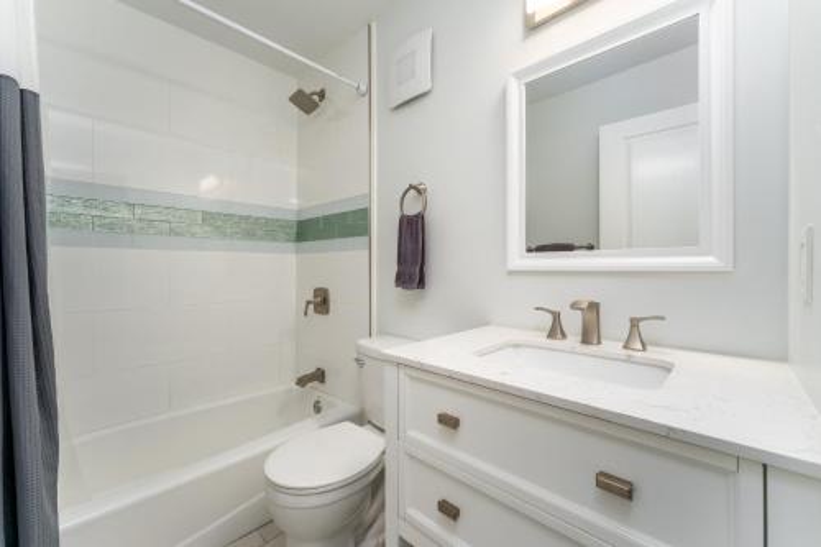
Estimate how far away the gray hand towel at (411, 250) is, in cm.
155.4
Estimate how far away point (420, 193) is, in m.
1.579
